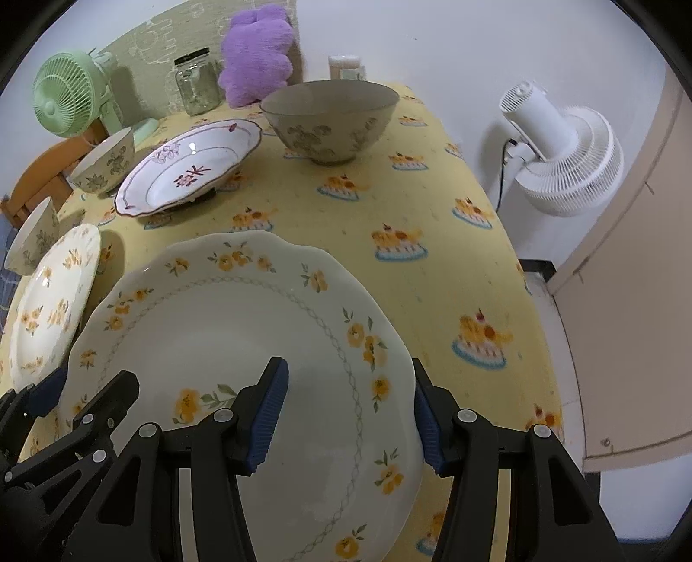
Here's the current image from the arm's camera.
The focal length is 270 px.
Q1. Need the farther of the point at (374,291) and the point at (494,219) from the camera.
A1. point at (494,219)

Q2. At what distance from the camera does the point at (373,307) appear? Give it in millimeters. Digits only.
A2. 115

Q3. Tell me the distance between the point at (374,291) and the point at (264,271). Give it in millimeters. Digits only.
A3. 68

